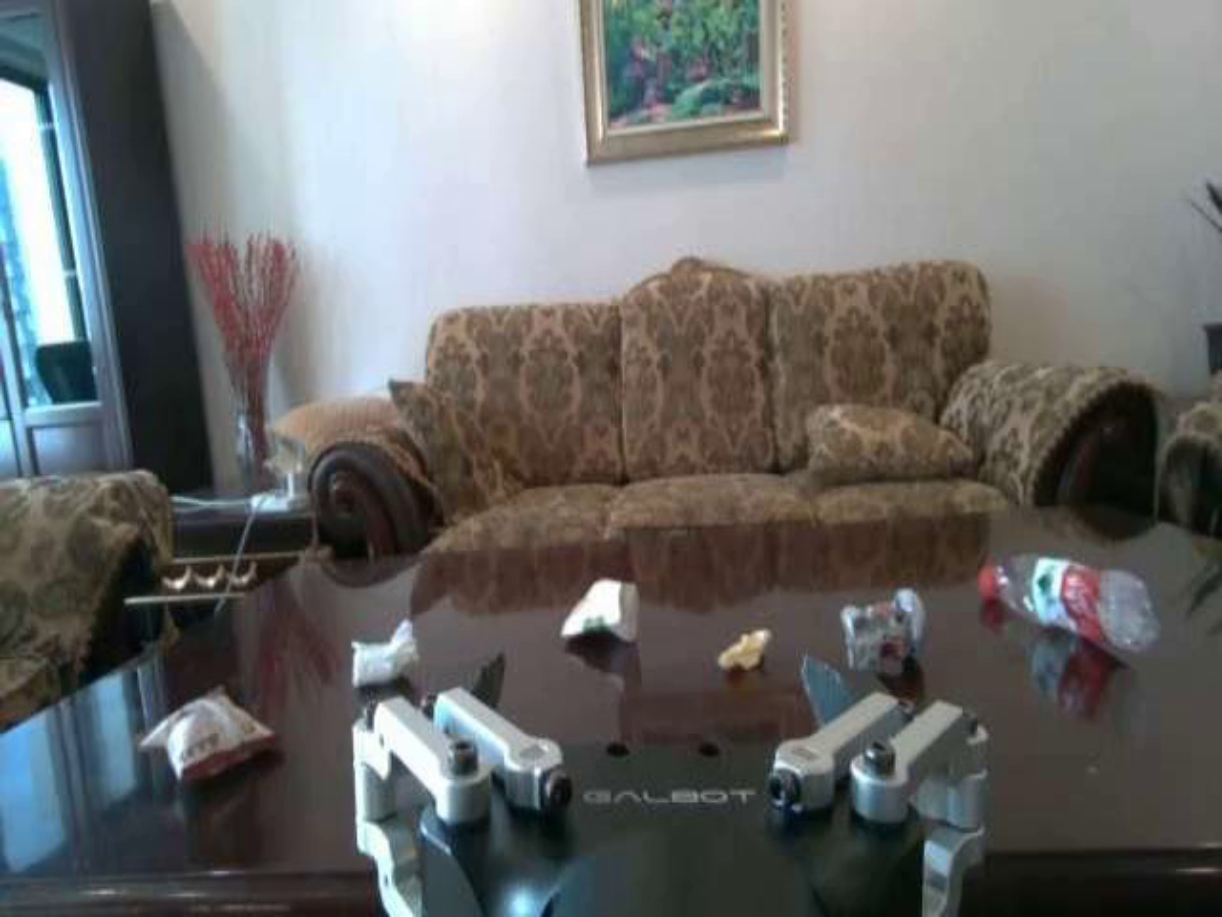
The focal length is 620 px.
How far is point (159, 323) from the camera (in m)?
2.534
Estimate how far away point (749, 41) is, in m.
2.401
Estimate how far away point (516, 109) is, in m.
2.541
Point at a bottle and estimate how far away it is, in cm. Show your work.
Location: (1104, 606)
Edge pixels: (980, 577), (1155, 618)
Apparent size = √((1155 − 980)² + (618 − 577)²) = 180 px
Real size ≈ 21.5 cm
Depth = focal length × real size ÷ apparent size = 620 × 21.5 ÷ 180 = 74.1 cm
